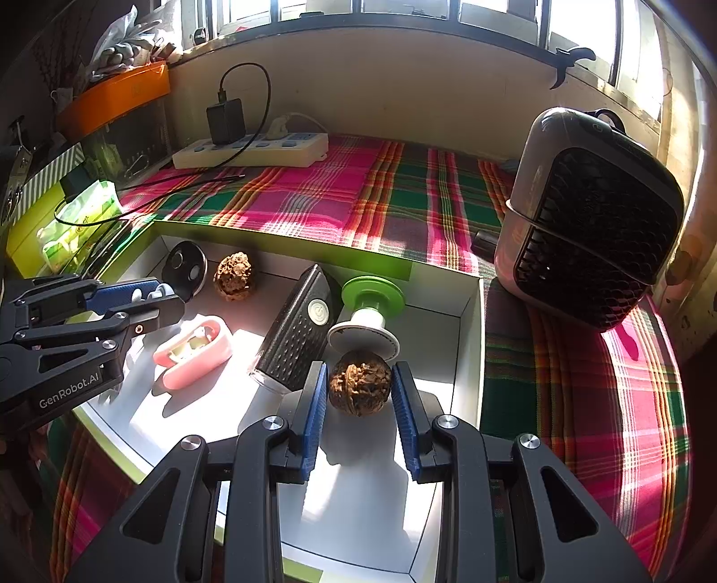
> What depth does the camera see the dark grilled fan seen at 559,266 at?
It's about 5.1 in away.
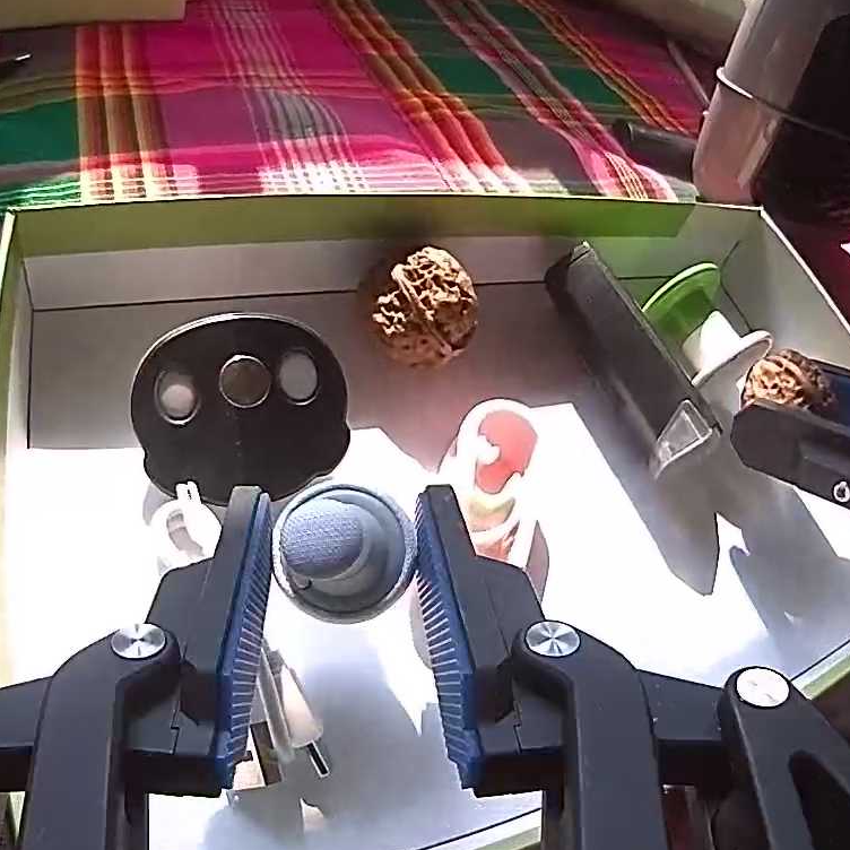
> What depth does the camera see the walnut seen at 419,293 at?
It's about 6.6 in away.
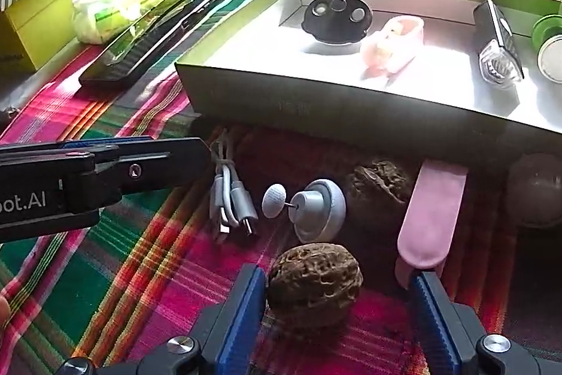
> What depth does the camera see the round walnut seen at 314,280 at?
It's about 4.3 in away.
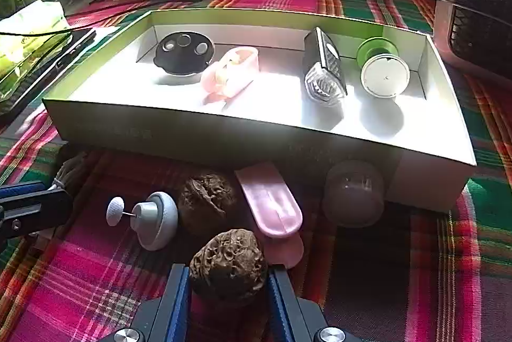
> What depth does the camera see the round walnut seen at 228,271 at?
It's about 4.2 in away.
